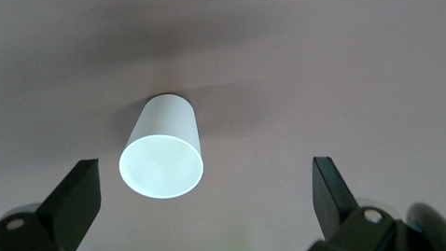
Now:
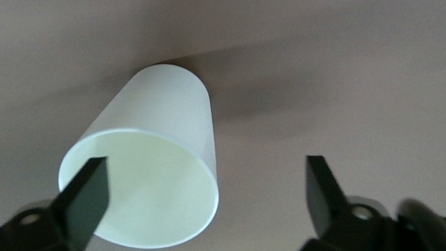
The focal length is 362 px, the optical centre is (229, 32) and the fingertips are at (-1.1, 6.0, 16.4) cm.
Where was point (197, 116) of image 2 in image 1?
[189, 123]
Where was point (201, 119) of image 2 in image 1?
[191, 128]
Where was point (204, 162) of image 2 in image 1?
[195, 148]
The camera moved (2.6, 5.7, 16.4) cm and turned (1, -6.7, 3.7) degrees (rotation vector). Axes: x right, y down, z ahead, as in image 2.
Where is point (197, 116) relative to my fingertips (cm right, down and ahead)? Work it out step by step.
Same point in image 1: (189, 123)
Lens distortion: small
With the camera's turn undone = (189, 123) rotated by (-1, 6.7, -3.7) degrees = (238, 130)
Disparity in x = 238 − 197 = 41 px
Pixels from centre = 238 − 229 = 9 px
Depth = (focal length × move right − pixels from centre × move ahead) / disparity = (362 × 2.6 − 9 × 16.4) / 41 = (941.2 − 147.6) / 41 = 793.6 / 41 = 19.4 cm
Right of the camera = (x − centre x) × depth / focal length = (197 − 229) × 19.4 / 362 = -1.7 cm
Down from the camera = (y − centre y) × depth / focal length = (116 − 32) × 19.4 / 362 = 4.5 cm
From the fingertips = (right, down, depth) − fingertips = (-1.7, 4.5, 19.4) − (-1.1, 6.0, 16.4) = (-0.6, -1.5, 3.0) cm
Between the fingers? no
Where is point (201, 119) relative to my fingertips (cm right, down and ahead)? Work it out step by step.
Same point in image 1: (191, 128)
Lens distortion: small
With the camera's turn undone = (191, 128) rotated by (-1, 6.7, -3.7) degrees = (240, 135)
Disparity in x = 240 − 201 = 39 px
Pixels from centre = 240 − 229 = 11 px
Depth = (focal length × move right − pixels from centre × move ahead) / disparity = (362 × 2.6 − 11 × 16.4) / 39 = (941.2 − 180.4) / 39 = 760.8 / 39 = 19.5 cm
Right of the camera = (x − centre x) × depth / focal length = (201 − 229) × 19.5 / 362 = -1.5 cm
Down from the camera = (y − centre y) × depth / focal length = (119 − 32) × 19.5 / 362 = 4.7 cm
From the fingertips = (right, down, depth) − fingertips = (-1.5, 4.7, 19.5) − (-1.1, 6.0, 16.4) = (-0.4, -1.3, 3.1) cm
Between the fingers? no
